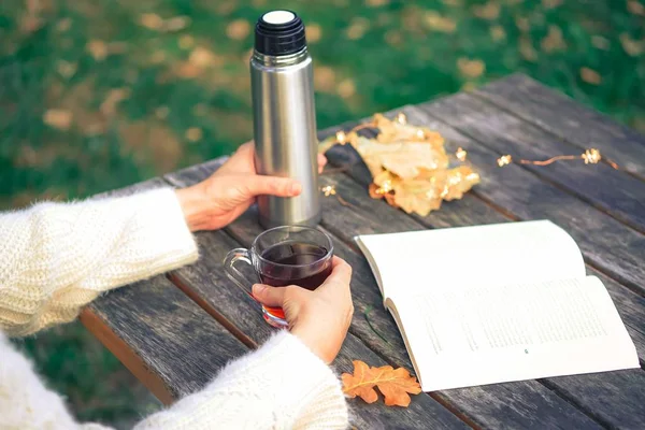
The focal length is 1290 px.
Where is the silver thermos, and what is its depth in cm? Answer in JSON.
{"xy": [285, 118], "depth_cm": 144.1}
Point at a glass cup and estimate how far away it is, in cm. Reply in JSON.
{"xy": [283, 262], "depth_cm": 137.6}
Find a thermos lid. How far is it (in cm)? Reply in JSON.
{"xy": [280, 33], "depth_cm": 138.6}
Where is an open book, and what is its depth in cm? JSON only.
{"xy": [496, 304], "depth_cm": 135.3}
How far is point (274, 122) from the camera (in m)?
1.445
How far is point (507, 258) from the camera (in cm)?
141.6
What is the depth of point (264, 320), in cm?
137.1
